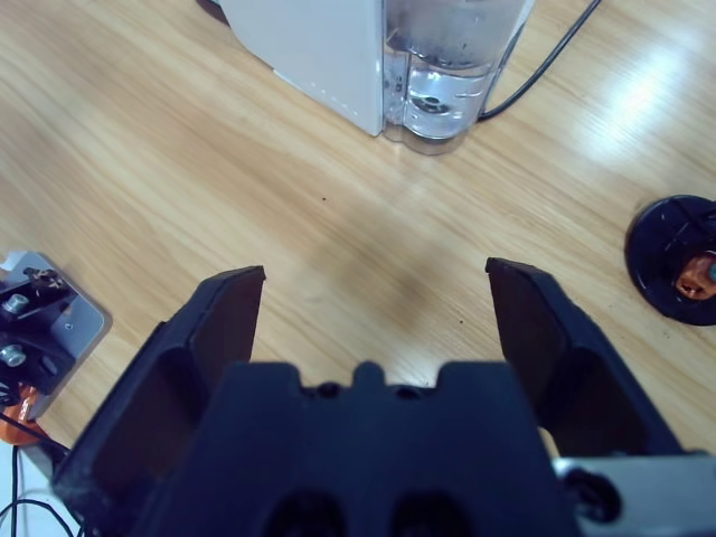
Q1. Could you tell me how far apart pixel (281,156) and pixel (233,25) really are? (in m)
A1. It's about 0.127 meters.

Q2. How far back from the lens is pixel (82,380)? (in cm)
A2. About 27.8 centimeters from the camera.

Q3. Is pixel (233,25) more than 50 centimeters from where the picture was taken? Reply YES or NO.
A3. NO

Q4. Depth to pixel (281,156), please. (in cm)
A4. 30.7 centimeters or so.

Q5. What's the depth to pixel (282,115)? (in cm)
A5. Pixel (282,115) sits about 31.5 centimeters away.

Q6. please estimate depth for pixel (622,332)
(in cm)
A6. Looks like 26.6 centimeters.

